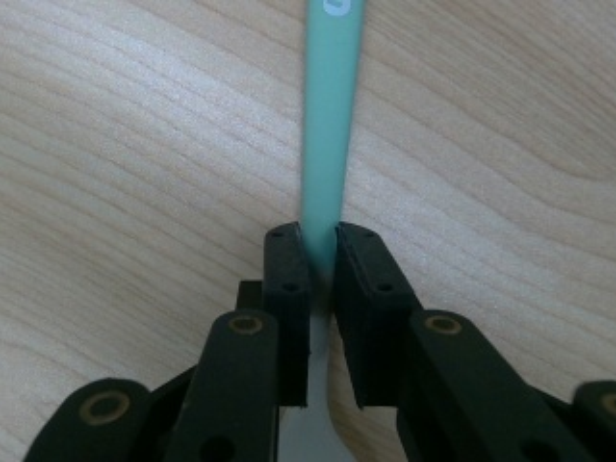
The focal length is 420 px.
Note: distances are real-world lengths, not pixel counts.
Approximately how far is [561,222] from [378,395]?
78 mm

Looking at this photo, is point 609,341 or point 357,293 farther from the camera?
point 609,341

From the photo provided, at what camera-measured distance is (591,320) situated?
0.122 m

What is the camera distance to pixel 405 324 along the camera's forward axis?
0.242 ft

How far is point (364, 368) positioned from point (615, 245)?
0.090m

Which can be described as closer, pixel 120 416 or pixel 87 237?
pixel 120 416

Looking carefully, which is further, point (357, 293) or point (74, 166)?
point (74, 166)

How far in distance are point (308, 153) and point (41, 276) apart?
0.259ft

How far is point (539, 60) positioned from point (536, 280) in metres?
0.061

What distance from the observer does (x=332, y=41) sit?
0.292ft

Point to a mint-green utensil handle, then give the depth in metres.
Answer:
(333, 116), 0.091 metres

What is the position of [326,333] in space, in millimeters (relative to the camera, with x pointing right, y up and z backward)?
(4, -24, -96)

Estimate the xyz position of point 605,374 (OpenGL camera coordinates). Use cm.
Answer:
(8.3, -4.0, -12.2)

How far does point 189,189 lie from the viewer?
0.111 metres

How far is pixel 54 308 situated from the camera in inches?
4.28

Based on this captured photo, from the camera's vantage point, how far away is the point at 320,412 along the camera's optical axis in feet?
0.316

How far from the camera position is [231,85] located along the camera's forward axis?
0.112 meters

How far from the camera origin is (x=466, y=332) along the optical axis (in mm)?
69
